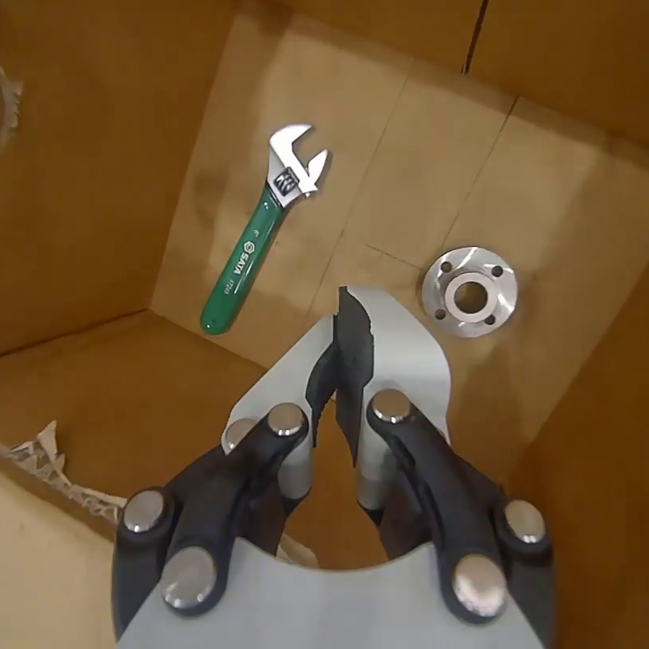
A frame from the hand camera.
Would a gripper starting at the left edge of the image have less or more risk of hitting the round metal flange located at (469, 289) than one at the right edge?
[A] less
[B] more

[A]

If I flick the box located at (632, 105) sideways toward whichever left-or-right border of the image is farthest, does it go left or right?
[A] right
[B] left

[B]

